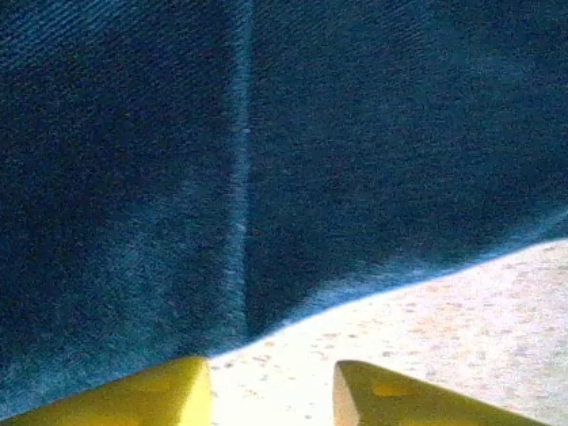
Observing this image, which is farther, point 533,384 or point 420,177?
point 533,384

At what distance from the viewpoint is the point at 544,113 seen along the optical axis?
0.171m

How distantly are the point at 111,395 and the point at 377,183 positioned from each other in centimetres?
10.2

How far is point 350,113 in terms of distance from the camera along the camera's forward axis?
0.142m

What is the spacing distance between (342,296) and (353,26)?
7.9cm

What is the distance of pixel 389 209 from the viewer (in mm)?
159

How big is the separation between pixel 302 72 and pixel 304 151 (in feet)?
0.069

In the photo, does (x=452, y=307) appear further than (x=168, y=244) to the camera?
Yes

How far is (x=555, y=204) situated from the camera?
7.02 inches

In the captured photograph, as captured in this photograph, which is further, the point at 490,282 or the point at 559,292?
the point at 559,292

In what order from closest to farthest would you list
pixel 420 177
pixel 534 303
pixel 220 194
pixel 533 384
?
1. pixel 220 194
2. pixel 420 177
3. pixel 534 303
4. pixel 533 384

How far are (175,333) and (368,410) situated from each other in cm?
8.5

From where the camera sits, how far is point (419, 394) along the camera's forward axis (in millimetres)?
77

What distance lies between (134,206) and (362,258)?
69 mm

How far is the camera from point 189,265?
0.141 metres

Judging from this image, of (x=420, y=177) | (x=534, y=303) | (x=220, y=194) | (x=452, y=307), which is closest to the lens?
(x=220, y=194)

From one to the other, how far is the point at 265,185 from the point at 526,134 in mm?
89

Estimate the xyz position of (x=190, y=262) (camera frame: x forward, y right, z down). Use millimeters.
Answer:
(141, -25, 13)

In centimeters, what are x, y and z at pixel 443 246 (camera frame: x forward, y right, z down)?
(16.9, 5.0, 1.0)

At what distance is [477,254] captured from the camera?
0.576ft

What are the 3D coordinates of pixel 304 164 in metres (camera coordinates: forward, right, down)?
(0.143, 0.005, -0.013)

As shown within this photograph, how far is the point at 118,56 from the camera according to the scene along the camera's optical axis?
4.44 inches

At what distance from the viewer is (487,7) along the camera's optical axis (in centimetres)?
14.8
